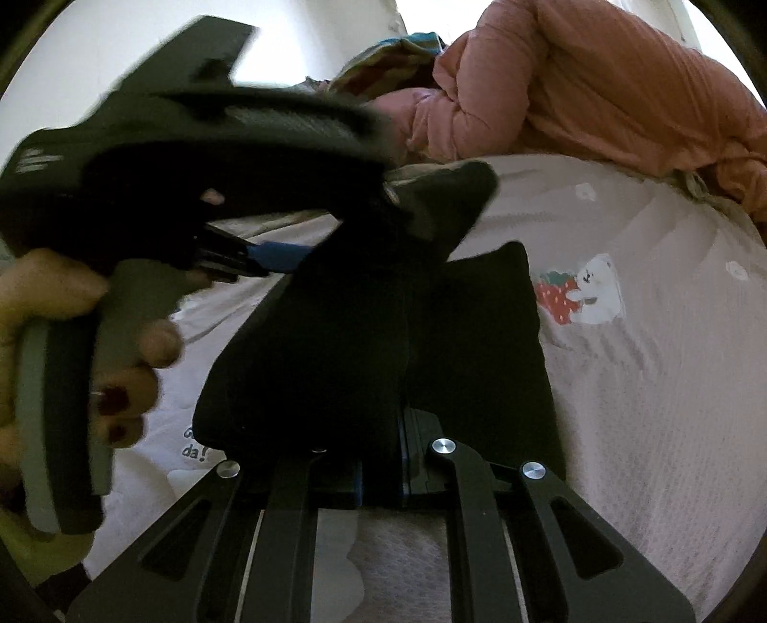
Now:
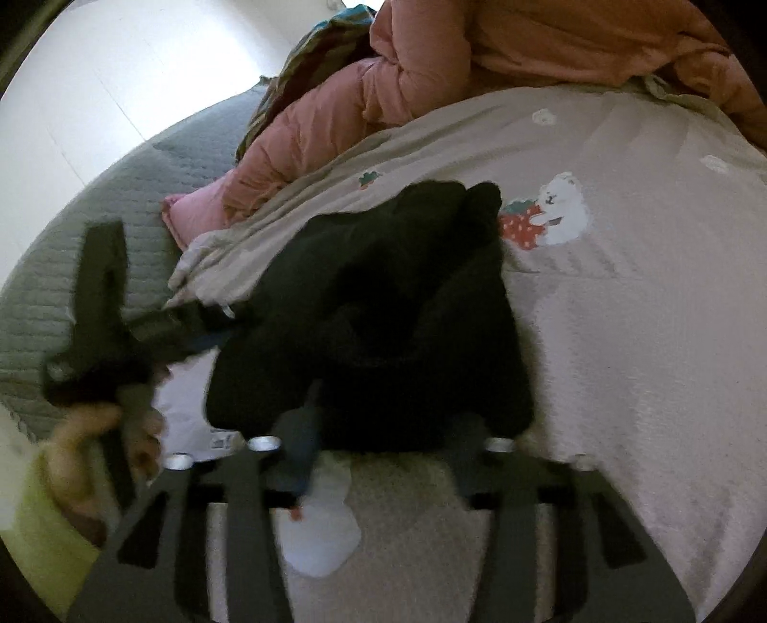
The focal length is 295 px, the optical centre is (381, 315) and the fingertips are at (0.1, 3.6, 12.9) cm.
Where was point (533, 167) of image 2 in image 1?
[569, 240]
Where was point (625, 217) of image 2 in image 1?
[655, 311]
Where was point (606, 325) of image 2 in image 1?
[631, 415]
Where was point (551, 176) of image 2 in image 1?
[590, 254]
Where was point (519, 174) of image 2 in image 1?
[554, 244]
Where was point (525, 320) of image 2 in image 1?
[558, 397]
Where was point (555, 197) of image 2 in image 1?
[592, 276]
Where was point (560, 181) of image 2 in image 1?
[598, 261]
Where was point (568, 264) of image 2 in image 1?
[599, 347]
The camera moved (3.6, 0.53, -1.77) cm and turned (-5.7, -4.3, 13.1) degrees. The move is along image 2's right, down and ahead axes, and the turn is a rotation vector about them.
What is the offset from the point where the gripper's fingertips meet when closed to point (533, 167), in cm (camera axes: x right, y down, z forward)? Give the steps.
Same point in image 1: (569, 240)
Lens distortion: too large to triangulate
Estimated depth ≈ 24.4 cm
Right of the camera ≈ 15.6 cm
Down from the camera ≈ -15.1 cm
From the fingertips = (right, down, depth) − fingertips = (15.6, -15.1, 24.4) − (0.1, 3.6, 12.9) = (15.5, -18.7, 11.5) cm
Between the fingers? no
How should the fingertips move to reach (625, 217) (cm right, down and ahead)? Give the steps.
Same point in image 1: (655, 311)
Lens distortion: too large to triangulate
Estimated depth ≈ 15.1 cm
Right of the camera ≈ 17.9 cm
Down from the camera ≈ -7.1 cm
From the fingertips = (right, down, depth) − fingertips = (17.9, -7.1, 15.1) − (0.1, 3.6, 12.9) = (17.8, -10.7, 2.2) cm
Between the fingers? no
